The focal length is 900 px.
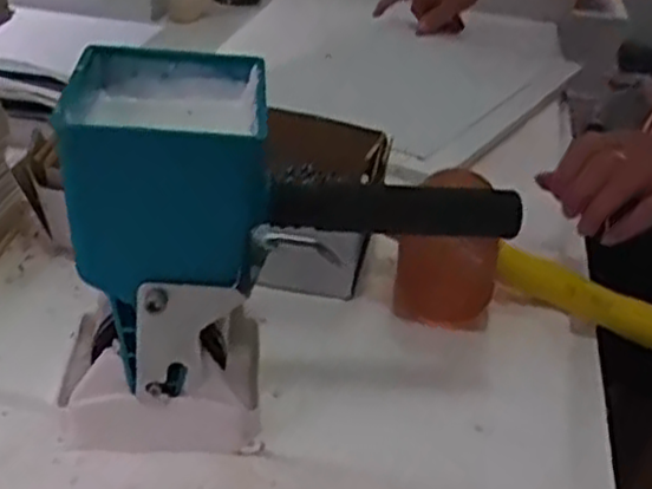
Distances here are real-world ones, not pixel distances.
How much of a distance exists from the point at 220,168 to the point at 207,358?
10.7cm

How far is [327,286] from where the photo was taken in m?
0.617

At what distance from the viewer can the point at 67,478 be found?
0.444 meters

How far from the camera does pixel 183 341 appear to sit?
0.432m

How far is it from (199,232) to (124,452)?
13.1 cm

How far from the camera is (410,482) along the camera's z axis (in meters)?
0.470

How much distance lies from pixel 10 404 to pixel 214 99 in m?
0.201

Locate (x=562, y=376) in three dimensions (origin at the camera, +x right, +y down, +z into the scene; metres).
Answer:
(0.149, 0.083, 0.568)

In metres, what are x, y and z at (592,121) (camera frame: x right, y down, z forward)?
(0.355, -0.165, 1.204)

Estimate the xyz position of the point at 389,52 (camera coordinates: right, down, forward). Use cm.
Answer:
(9.3, -28.3, 132.3)

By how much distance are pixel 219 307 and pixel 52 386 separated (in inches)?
5.29

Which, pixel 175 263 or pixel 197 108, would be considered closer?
pixel 175 263

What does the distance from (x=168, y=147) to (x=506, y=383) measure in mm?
273

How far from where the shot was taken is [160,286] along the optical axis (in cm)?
41.7

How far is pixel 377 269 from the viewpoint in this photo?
0.647 metres

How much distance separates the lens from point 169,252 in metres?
0.410

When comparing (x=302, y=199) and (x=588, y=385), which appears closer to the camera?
(x=302, y=199)

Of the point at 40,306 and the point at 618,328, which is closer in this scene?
the point at 40,306

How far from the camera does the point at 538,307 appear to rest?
62.7cm

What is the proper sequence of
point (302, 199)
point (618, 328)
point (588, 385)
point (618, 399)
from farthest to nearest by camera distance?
point (618, 399) > point (618, 328) > point (588, 385) > point (302, 199)

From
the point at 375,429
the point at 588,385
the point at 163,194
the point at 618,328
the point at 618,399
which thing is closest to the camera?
the point at 163,194

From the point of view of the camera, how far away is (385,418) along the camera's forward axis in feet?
1.664

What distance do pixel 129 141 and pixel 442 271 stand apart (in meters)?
0.262
